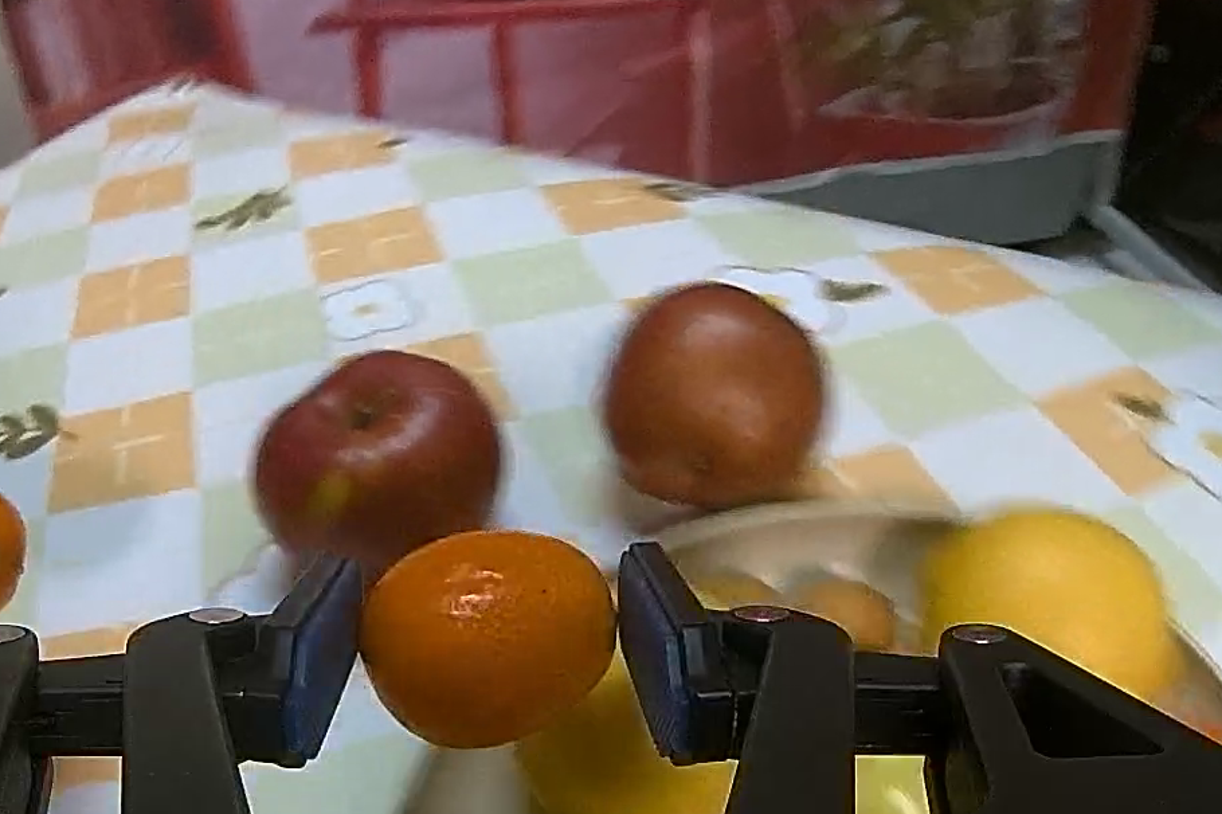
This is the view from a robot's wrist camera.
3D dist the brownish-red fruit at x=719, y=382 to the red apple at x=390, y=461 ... 3.5 inches.
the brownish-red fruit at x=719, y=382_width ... 2.4 inches.
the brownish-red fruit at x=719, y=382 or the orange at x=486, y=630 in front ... The orange.
